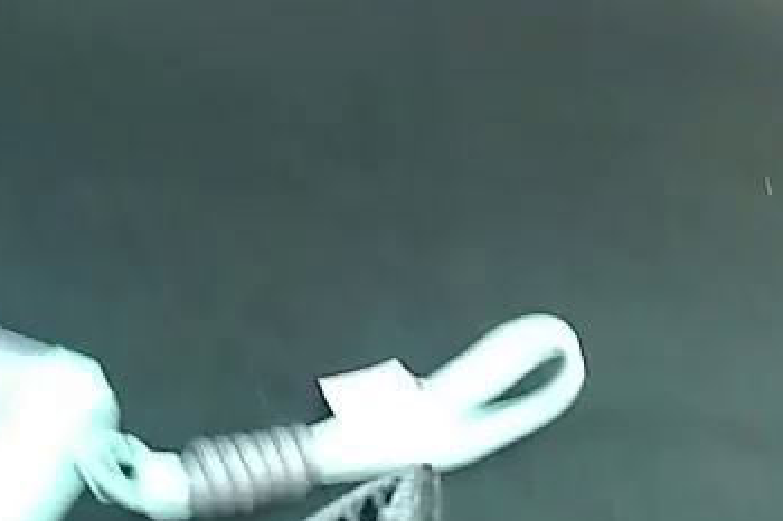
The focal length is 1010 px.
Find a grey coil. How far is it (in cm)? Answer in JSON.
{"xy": [249, 470], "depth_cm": 28.2}
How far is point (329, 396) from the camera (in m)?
0.309
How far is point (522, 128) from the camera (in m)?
0.394
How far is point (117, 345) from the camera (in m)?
0.292
